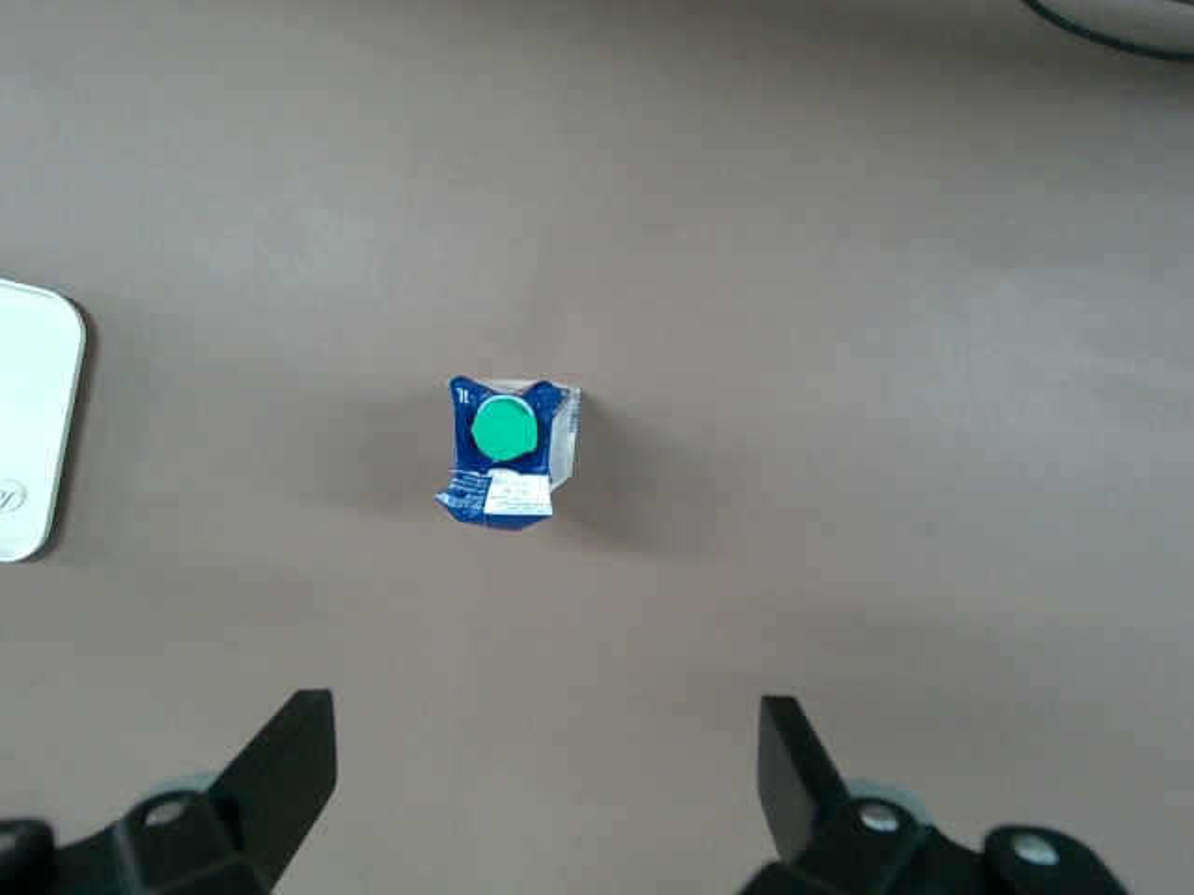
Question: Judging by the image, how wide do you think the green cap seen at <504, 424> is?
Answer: I'd say 3.3 centimeters.

